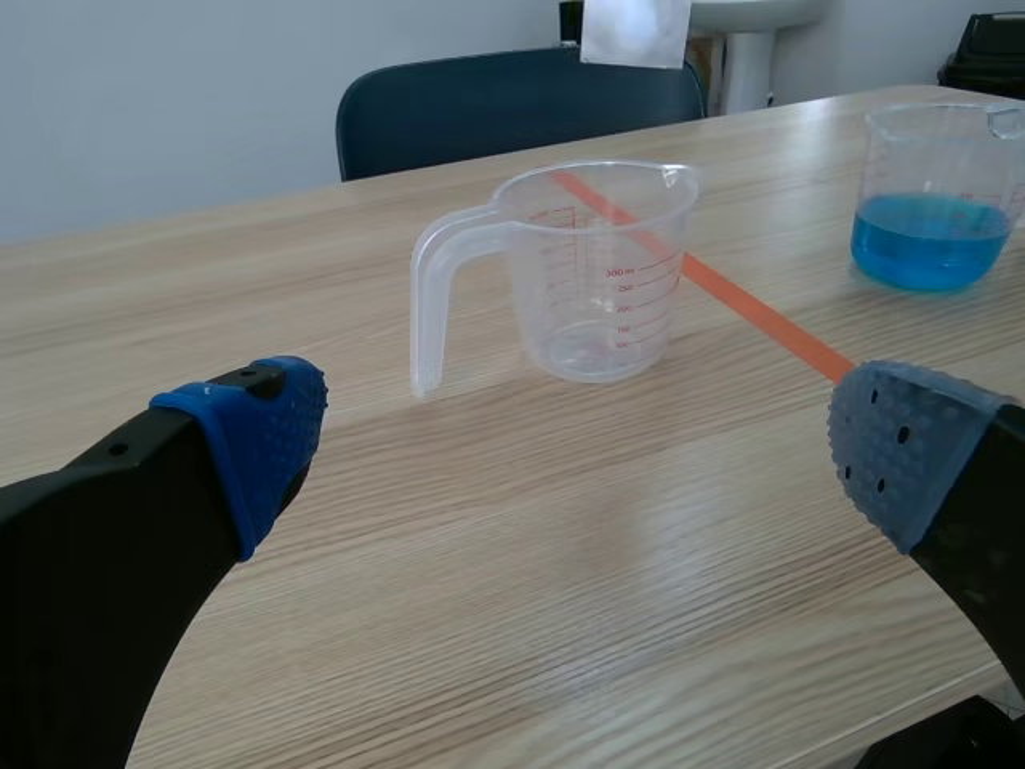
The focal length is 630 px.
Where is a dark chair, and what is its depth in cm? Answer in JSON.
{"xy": [513, 100], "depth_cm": 74.6}
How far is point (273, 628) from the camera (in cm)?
21.5
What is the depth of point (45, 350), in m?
0.39
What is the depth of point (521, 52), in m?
0.75
